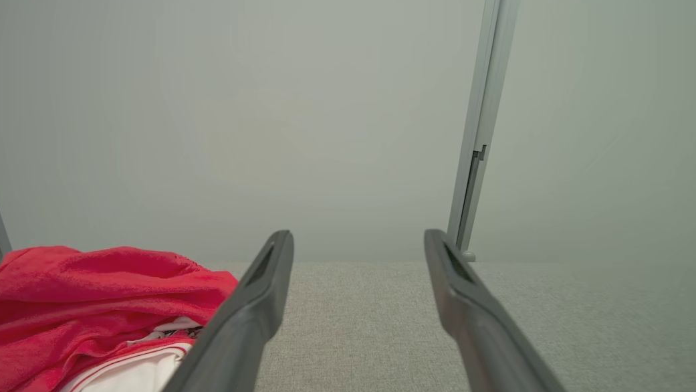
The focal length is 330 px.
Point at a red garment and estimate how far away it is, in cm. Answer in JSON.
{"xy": [49, 316], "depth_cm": 19.0}
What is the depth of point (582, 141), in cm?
75.1
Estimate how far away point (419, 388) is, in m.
0.268
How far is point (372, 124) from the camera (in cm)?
67.9
